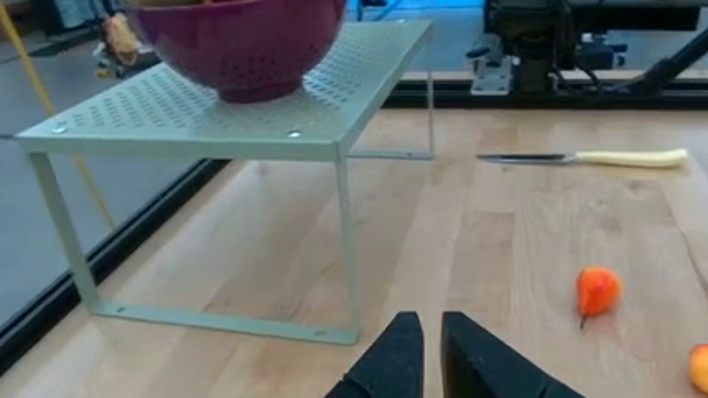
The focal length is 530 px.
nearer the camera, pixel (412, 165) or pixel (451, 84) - pixel (412, 165)
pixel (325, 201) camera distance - 21.9 inches
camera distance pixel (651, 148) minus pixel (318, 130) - 10.7 inches
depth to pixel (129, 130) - 13.8 inches
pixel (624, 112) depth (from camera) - 27.0 inches
